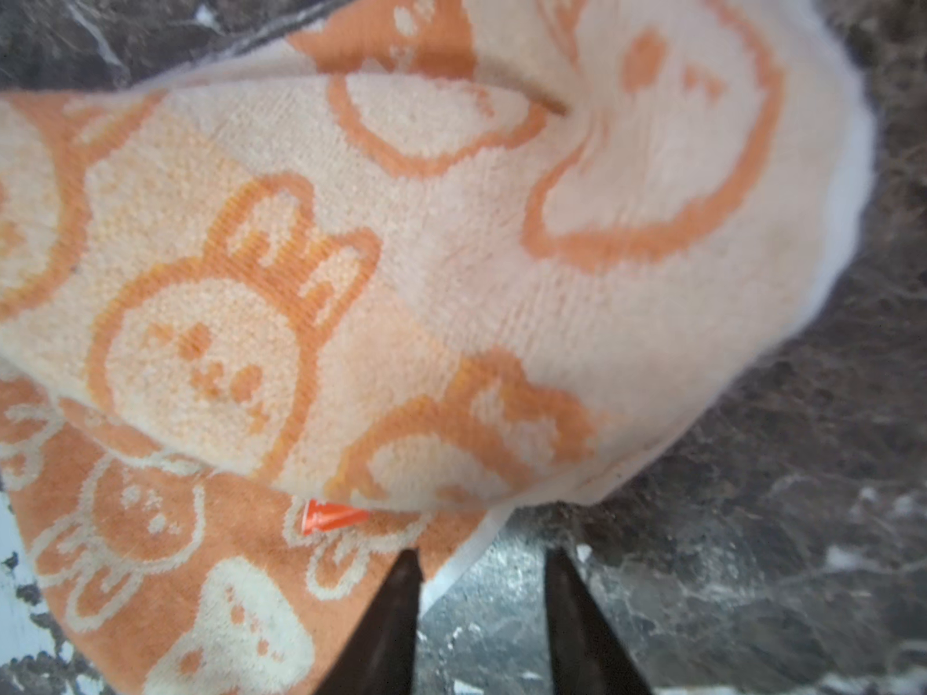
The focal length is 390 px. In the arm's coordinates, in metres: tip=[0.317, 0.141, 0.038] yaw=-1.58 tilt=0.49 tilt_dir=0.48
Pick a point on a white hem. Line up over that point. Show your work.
White hem: pixel (469, 551)
Going straight down, the gripper lands at: (495, 521)
Error right in the picture ≈ -0.008 m
Error up in the picture ≈ -0.009 m
Picture right, in the arm's axes = (cos(yaw), sin(yaw)) = (cos(-1.58), sin(-1.58)) = (-0.009, -1.000)
Picture up, in the arm's axes = (-sin(yaw), cos(yaw)) = (1.000, -0.009)
Move = error right · picture right + error up · picture up = -0.008 · (-0.009, -1.000) + (-0.009) · (1.000, -0.009) = (-0.009, 0.008) m
Target = tip + move = (0.317, 0.141) + (-0.009, 0.008) = (0.308, 0.149) m
Length of the move = √((-0.009)² + 0.008²) = 0.012 m
Lined up before the move (within 0.02 m)? 0.012 < 0.02, so yes
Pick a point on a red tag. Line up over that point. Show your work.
Red tag: pixel (329, 516)
Going straight down, the gripper lands at: (495, 521)
Error right in the picture ≈ -0.049 m
Error up in the picture ≈ 0.002 m
Picture right, in the arm's axes = (cos(yaw), sin(yaw)) = (cos(-1.58), sin(-1.58)) = (-0.009, -1.000)
Picture up, in the arm's axes = (-sin(yaw), cos(yaw)) = (1.000, -0.009)
Move = error right · picture right + error up · picture up = -0.049 · (-0.009, -1.000) + 0.002 · (1.000, -0.009) = (0.002, 0.049) m
Target = tip + move = (0.317, 0.141) + (0.002, 0.049) = (0.319, 0.190) m
Length of the move = √(0.002² + 0.049²) = 0.049 m
Lined up before the move (within 0.02 m)? 0.049 ≥ 0.02, so no
